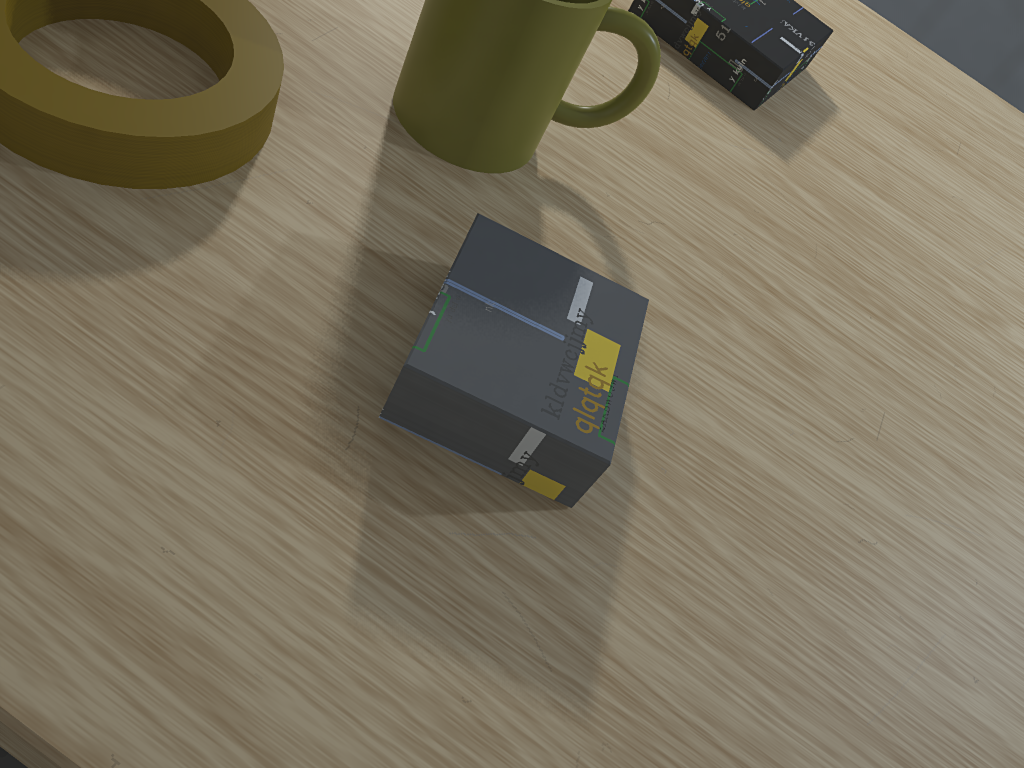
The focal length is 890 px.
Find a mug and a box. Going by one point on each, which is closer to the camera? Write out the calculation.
Mug: at (509, 76), depth ≈ 35.3 cm
Box: at (522, 364), depth ≈ 29.1 cm
Depths: 29.1 < 35.3
Closer to the camera: box
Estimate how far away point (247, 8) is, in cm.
35.6
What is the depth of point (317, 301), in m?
0.314
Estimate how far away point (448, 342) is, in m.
0.284
